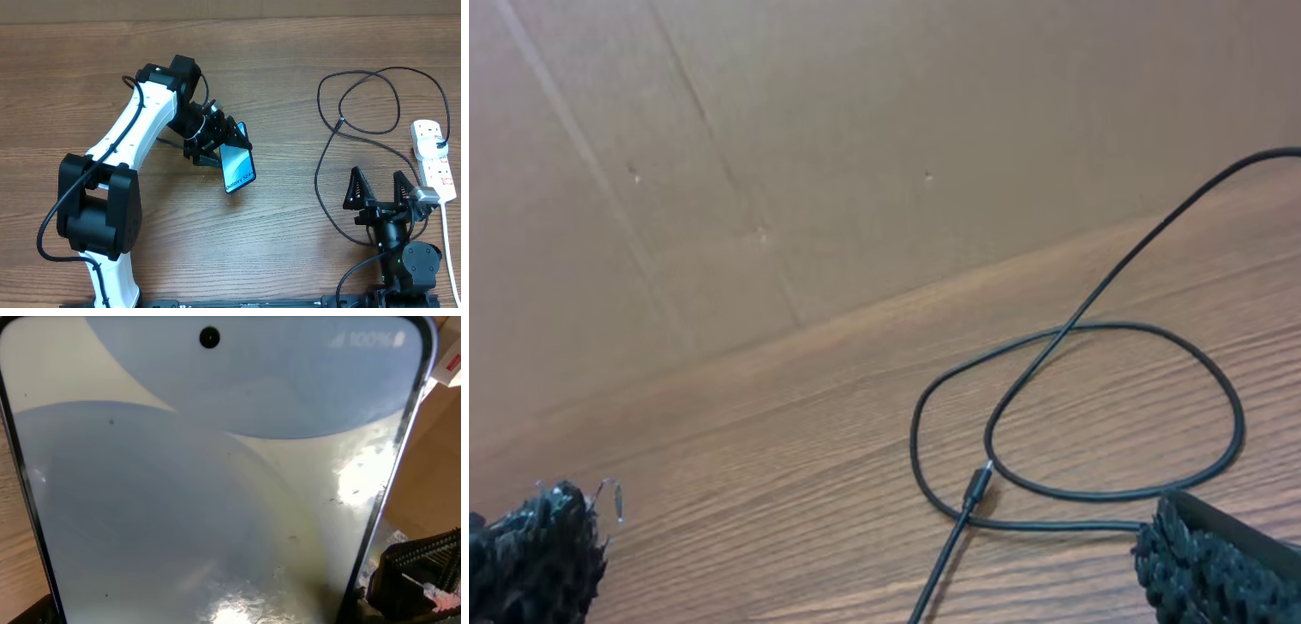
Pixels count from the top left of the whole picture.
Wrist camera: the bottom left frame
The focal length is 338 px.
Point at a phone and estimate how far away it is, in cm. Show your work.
Position in the image: (207, 504)
Opposite edges: (23, 493), (388, 493)
Span in the image = 388 − 23 = 365 px
Physical span ≈ 7.8 cm
Depth = focal length × physical span / span in the image = 338 × 7.8 / 365 = 7.2 cm
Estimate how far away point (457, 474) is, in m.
0.716
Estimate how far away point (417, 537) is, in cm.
80.6
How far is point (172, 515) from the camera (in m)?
0.074
